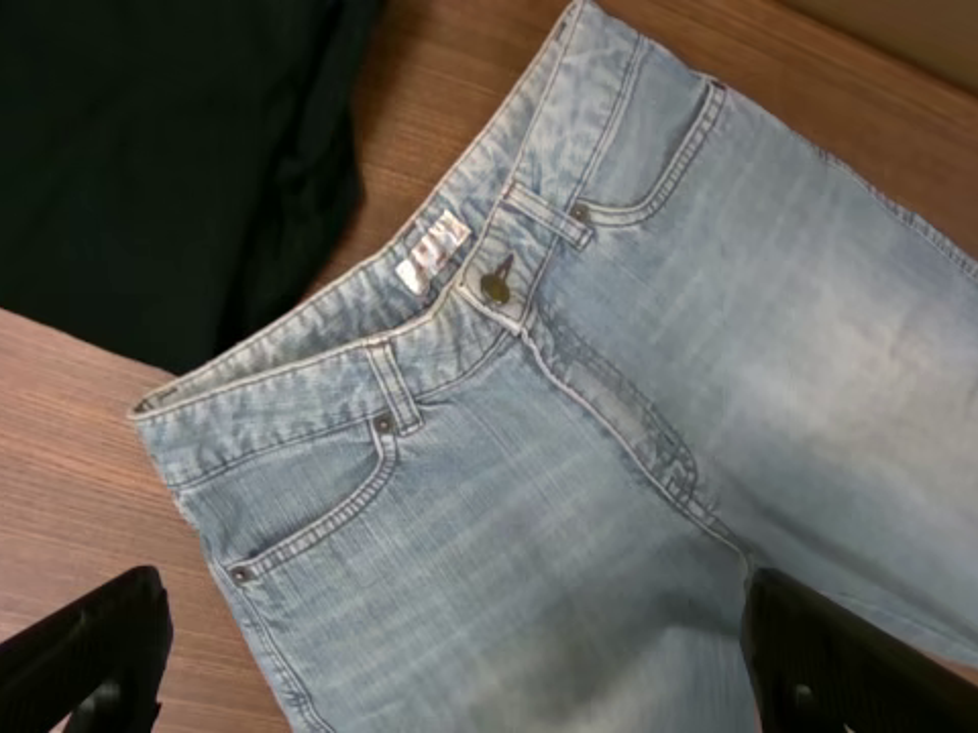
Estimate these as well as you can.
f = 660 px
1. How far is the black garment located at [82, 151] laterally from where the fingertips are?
Left by 6.7 in.
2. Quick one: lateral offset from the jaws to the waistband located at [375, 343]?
Left by 1.5 in.
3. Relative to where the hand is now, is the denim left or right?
Right.
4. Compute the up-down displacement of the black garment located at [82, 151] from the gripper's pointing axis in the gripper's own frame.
Up by 1.2 in.
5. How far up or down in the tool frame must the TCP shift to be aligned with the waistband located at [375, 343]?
Down by 1.8 in.
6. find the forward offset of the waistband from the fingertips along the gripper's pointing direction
Approximately 7.7 in.
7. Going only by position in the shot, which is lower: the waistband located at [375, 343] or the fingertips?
The fingertips.
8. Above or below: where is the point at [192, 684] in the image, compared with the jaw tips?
Below.
